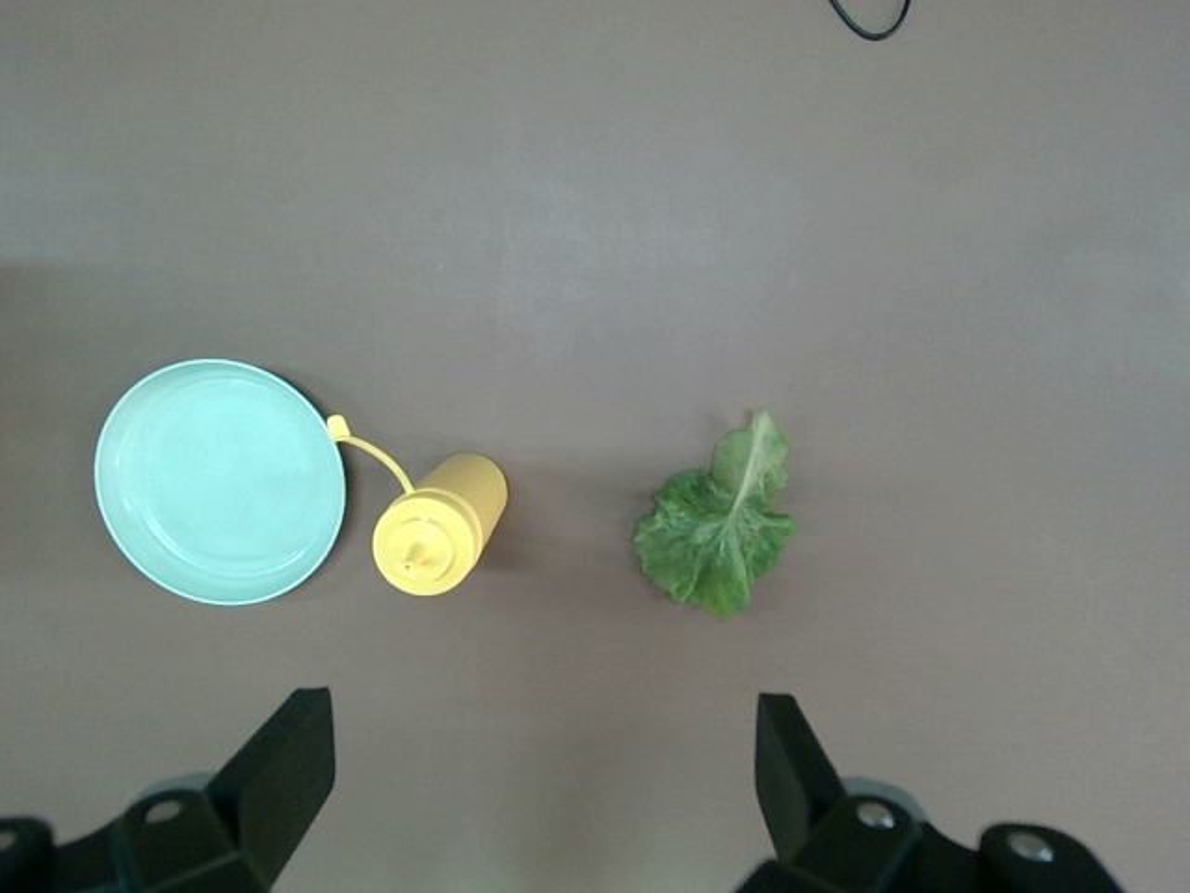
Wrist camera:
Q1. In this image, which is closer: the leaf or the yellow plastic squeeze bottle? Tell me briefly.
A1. That's the yellow plastic squeeze bottle.

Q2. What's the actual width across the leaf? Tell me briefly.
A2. My estimate is 106 millimeters.

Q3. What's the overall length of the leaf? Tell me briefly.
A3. 153 millimeters end to end.

